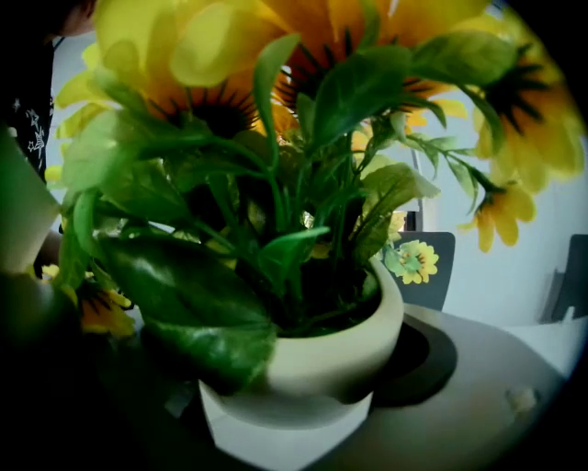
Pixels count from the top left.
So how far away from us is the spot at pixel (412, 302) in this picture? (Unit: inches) 10.4
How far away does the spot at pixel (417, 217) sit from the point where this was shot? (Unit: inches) 18.7
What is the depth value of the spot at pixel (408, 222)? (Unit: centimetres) 52.7
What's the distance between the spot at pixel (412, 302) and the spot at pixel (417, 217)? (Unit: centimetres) 39.7
